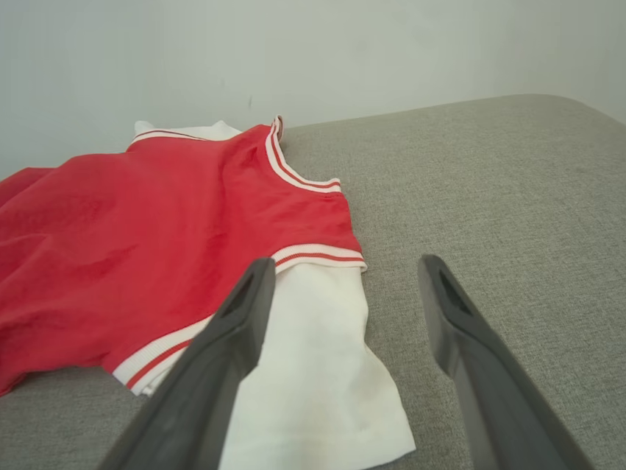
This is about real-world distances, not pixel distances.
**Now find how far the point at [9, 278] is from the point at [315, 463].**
8.5 in

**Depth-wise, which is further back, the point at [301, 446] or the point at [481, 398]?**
The point at [301, 446]

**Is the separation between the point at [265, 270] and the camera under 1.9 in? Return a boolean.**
False

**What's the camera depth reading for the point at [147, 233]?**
11.0 in

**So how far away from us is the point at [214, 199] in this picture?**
11.1 in

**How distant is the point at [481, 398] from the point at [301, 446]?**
4.5 in

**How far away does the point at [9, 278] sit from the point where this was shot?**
9.4 in

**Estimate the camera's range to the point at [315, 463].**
5.9 in

